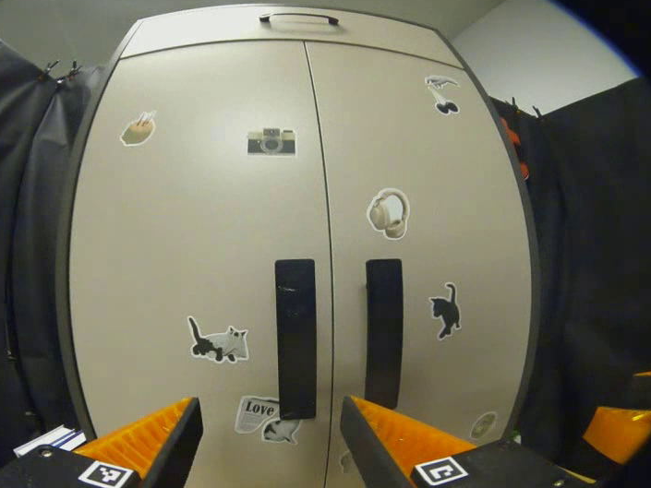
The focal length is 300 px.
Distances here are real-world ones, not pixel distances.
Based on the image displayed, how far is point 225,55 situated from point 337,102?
0.491ft

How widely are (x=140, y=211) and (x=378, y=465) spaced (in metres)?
0.264

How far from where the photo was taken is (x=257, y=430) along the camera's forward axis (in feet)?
0.686

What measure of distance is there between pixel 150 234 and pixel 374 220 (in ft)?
0.646

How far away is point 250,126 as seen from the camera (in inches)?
10.06

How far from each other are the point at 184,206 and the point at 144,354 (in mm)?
152

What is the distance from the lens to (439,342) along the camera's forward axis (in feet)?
0.847

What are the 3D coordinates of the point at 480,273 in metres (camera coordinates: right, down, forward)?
(0.167, 0.030, 0.282)

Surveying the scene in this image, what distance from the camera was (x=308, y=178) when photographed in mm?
258

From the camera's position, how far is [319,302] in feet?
0.789

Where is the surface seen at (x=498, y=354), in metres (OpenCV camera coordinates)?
(0.206, 0.133, 0.275)

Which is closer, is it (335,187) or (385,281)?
(385,281)

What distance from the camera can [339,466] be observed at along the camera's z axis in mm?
218

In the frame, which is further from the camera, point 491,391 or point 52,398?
point 52,398

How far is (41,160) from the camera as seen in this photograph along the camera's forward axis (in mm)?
466

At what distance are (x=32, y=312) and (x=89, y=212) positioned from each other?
532 millimetres

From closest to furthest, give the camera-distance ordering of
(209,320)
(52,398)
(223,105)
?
(209,320) → (223,105) → (52,398)

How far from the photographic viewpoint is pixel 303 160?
260 mm

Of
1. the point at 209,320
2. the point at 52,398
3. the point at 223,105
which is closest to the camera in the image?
the point at 209,320

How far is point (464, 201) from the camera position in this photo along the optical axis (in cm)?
29.2

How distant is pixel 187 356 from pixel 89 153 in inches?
9.84

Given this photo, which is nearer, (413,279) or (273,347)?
(273,347)

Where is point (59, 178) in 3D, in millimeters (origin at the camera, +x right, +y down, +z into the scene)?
(-653, -219, 506)
